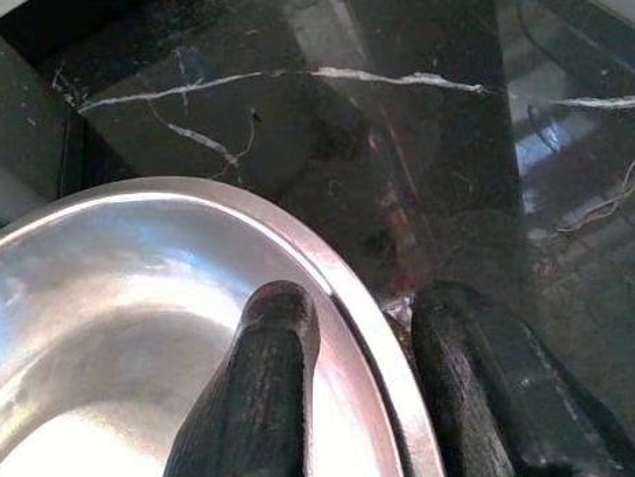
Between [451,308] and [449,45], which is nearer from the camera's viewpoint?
[451,308]

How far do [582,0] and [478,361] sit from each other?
159mm

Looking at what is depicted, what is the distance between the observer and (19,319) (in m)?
0.169

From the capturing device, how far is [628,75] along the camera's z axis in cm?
15.6

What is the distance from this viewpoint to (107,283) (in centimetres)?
16.6

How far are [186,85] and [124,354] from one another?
0.445 ft

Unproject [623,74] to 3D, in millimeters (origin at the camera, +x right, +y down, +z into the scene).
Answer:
(86, -46, 157)

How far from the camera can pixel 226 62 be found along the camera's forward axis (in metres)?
0.245

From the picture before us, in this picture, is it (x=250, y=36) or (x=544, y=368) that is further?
(x=250, y=36)

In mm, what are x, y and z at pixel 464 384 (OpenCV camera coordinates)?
(19, 19, 71)

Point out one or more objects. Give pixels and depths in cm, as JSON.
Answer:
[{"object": "plate", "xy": [75, 392], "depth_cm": 15.8}]

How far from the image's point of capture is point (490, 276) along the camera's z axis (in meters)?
0.136

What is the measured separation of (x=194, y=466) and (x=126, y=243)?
111mm

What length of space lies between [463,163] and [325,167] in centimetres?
4.4

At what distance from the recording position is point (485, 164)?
157 millimetres

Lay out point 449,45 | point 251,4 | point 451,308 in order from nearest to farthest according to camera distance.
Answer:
point 451,308
point 449,45
point 251,4

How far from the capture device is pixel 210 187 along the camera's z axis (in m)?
0.141

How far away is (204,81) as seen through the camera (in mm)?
243
